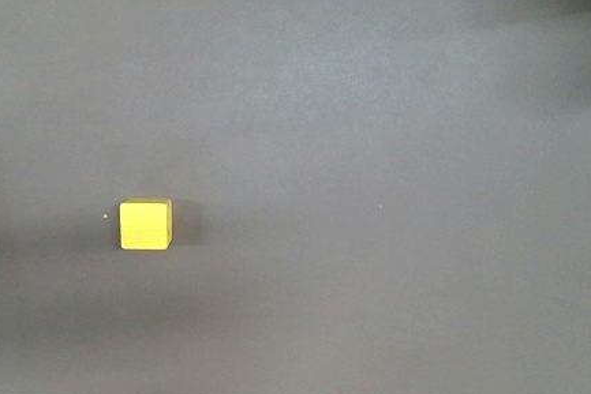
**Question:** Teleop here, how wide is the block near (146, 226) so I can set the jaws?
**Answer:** 55 mm

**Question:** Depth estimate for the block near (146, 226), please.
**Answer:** 551 mm

